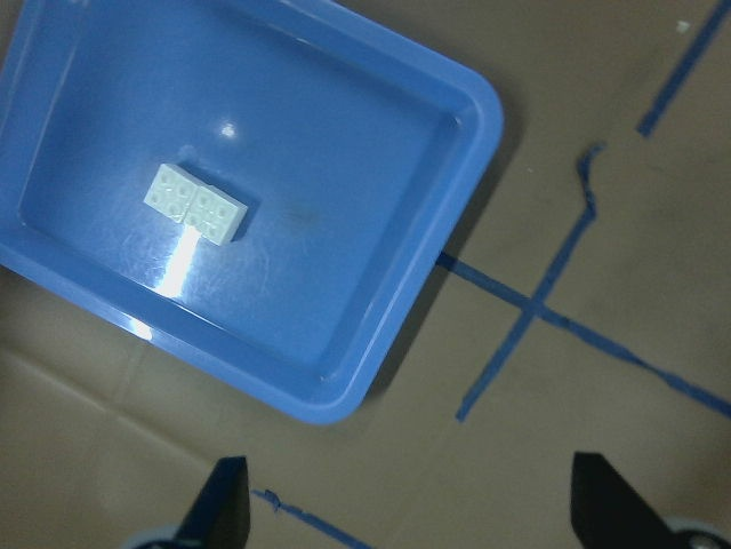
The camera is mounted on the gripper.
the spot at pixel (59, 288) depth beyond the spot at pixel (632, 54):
2 inches
